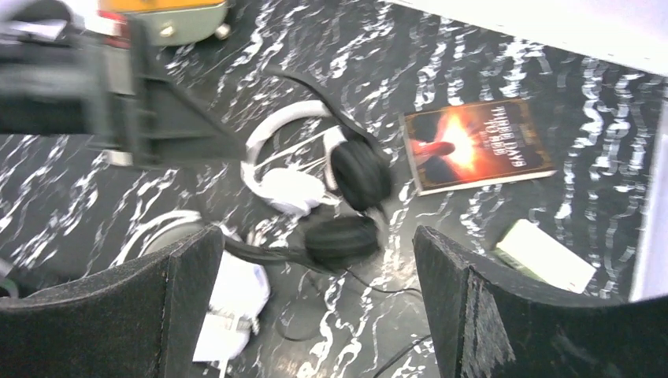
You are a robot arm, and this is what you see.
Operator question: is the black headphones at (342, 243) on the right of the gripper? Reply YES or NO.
YES
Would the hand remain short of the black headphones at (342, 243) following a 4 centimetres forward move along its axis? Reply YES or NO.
YES
